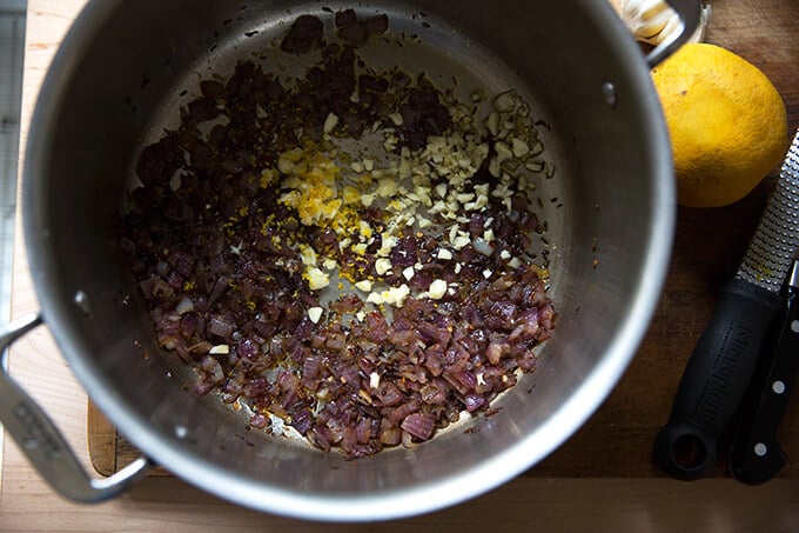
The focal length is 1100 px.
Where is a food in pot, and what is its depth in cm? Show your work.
Location: (344, 244)
Endpoints: (143, 155), (549, 335)
Apparent size = √((549 − 143)² + (335 − 155)²) = 444 px
Physical size ≈ 23.4 cm
Distance = focal length × physical size ÷ apparent size = 1100 × 23.4 ÷ 444 = 58.0 cm
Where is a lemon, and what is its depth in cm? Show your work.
Location: (719, 124)
Endpoints: (702, 44), (736, 200)
Apparent size = √((736 − 702)² + (200 − 44)²) = 160 px
Physical size ≈ 7.5 cm
Distance = focal length × physical size ÷ apparent size = 1100 × 7.5 ÷ 160 = 51.6 cm
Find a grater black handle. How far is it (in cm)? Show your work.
Location: (716, 380)
Endpoints: (673, 477), (756, 286)
Apparent size = √((756 − 673)² + (477 − 286)²) = 208 px
Physical size ≈ 10.2 cm
Distance = focal length × physical size ÷ apparent size = 1100 × 10.2 ÷ 208 = 53.9 cm
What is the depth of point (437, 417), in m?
0.566
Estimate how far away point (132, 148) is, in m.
0.577
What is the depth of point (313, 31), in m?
0.592
